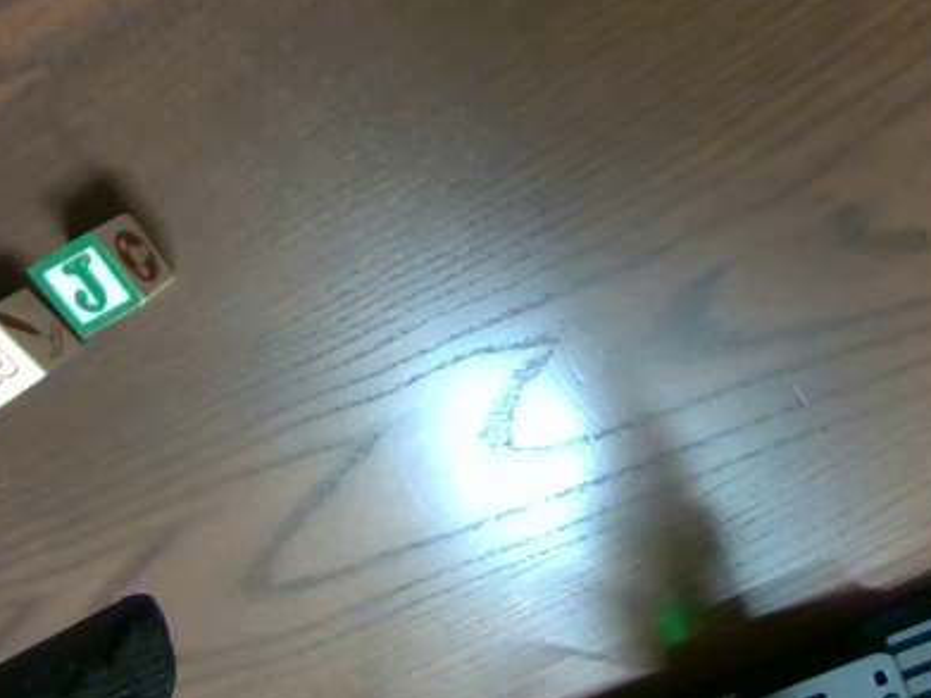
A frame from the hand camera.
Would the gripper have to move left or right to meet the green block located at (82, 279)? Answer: left
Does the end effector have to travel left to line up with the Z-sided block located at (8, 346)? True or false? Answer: true
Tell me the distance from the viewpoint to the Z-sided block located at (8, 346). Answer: 0.282 m
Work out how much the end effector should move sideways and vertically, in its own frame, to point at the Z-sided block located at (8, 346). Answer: left by 0.196 m, down by 0.036 m
